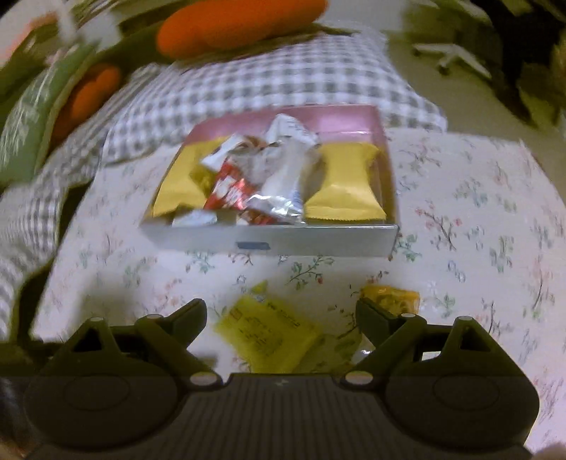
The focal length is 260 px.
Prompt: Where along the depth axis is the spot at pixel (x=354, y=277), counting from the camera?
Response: Close to 0.216 metres.

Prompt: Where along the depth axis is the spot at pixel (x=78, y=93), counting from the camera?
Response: Close to 0.415 metres.

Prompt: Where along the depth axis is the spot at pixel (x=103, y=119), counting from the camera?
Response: Close to 0.438 metres.

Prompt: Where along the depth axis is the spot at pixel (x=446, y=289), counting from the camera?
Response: Close to 0.192 metres.

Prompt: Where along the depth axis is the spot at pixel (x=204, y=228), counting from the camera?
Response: Close to 0.225 metres.

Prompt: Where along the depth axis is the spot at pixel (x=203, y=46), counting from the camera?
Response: Close to 0.366 metres.

